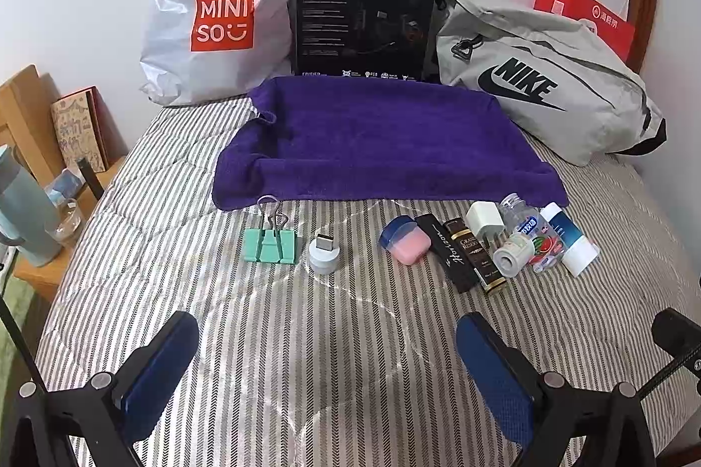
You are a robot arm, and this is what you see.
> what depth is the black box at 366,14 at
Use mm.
379 millimeters or so.
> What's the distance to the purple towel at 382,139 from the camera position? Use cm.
I'd estimate 35 centimeters.
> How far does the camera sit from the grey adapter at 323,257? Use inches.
Its depth is about 9 inches.
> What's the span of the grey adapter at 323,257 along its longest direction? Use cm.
Best guess, 3 centimeters.
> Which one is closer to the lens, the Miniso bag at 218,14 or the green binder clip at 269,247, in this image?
The closer one is the green binder clip.
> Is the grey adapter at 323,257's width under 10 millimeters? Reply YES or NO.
NO.
